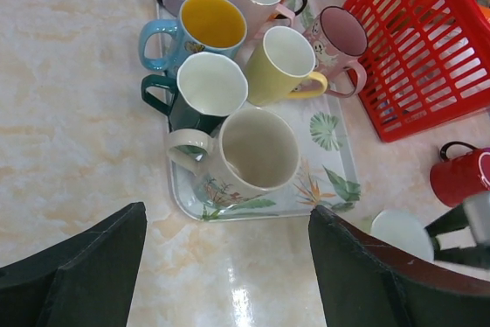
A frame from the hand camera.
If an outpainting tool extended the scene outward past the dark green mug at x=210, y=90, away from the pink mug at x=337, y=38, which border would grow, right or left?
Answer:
left
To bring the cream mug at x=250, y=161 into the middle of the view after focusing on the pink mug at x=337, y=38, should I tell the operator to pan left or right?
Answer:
left
